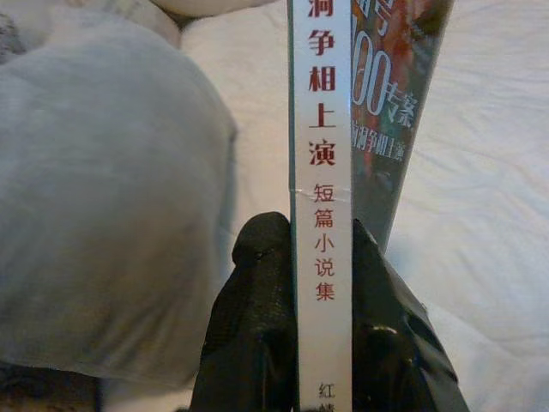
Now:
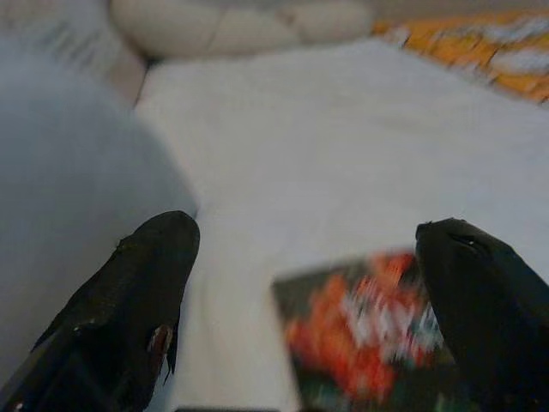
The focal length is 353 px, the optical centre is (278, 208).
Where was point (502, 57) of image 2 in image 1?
out of view
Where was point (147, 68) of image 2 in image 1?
[179, 31]
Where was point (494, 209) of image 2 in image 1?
[473, 94]
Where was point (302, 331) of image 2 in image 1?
hidden
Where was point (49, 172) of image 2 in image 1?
[134, 88]
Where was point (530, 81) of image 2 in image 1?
out of view
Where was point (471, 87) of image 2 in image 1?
out of view
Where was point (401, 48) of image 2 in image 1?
out of view
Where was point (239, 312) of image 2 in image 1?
[266, 187]
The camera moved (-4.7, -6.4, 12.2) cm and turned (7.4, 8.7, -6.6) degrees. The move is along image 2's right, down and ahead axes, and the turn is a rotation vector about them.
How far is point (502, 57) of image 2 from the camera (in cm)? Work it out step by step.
Same point in image 1: out of view, so can't triangulate
Depth by eye: about 82.6 cm
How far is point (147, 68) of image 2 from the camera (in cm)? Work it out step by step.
Same point in image 1: (179, 31)
Lens distortion: small
With the camera's turn undone = (179, 31) rotated by (-7.4, -8.7, 6.6) degrees = (145, 65)
Disparity in y = 65 - 68 = -3 px, too small to triangulate
Depth by eye: about 92.6 cm
